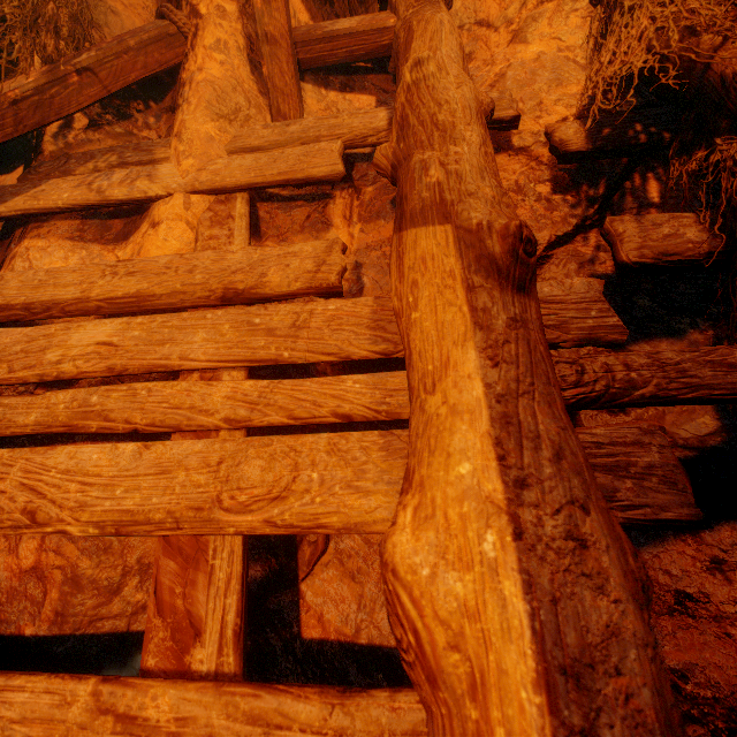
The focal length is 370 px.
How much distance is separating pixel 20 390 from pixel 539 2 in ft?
10.9

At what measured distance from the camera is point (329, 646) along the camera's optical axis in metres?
1.19

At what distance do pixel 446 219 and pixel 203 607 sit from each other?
45.6 inches

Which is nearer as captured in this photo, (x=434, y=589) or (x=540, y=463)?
(x=434, y=589)

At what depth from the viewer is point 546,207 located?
1.67 meters

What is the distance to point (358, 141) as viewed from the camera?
72.1 inches

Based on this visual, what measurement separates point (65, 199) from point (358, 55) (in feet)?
5.85

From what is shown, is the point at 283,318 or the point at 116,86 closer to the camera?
the point at 283,318

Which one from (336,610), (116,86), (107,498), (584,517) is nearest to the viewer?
(584,517)

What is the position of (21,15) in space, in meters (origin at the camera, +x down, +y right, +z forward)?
(-1.67, -1.64, 1.74)

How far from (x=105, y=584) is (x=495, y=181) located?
1925 mm

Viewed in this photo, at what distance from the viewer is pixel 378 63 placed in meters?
2.37

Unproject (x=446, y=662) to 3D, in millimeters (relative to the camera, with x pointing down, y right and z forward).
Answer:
(426, 112, 533)

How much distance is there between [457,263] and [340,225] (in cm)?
114

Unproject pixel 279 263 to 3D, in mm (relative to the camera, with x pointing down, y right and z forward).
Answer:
(-394, -334, 1379)

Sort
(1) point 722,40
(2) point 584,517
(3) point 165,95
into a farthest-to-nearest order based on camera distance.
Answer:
(3) point 165,95 > (1) point 722,40 > (2) point 584,517

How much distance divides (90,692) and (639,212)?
92.1 inches

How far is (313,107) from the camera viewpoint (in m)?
2.22

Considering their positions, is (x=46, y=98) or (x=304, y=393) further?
(x=46, y=98)

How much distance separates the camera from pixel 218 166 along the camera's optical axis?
1808mm

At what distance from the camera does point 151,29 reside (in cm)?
196

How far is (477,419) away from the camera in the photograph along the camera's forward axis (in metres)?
0.69

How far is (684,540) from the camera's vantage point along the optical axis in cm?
104
